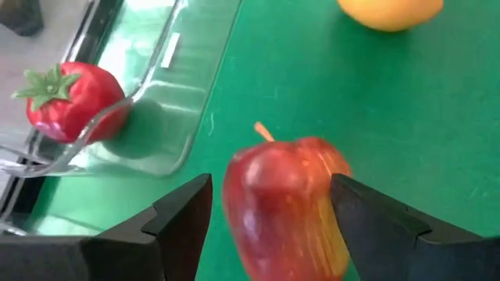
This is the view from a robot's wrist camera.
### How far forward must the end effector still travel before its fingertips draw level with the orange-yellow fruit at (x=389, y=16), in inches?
3.5 inches

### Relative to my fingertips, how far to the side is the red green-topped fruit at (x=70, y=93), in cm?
14.5 centimeters to the left

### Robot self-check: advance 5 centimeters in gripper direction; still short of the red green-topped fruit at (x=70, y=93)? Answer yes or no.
Yes

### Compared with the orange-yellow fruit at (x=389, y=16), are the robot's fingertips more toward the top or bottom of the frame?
Bottom

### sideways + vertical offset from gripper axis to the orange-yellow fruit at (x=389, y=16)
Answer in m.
0.082 meters to the right / 0.078 meters up

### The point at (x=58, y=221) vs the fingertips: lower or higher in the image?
Lower

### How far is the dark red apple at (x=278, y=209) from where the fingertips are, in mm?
13 millimeters

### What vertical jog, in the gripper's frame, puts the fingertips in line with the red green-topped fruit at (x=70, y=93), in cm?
2.6 centimeters up

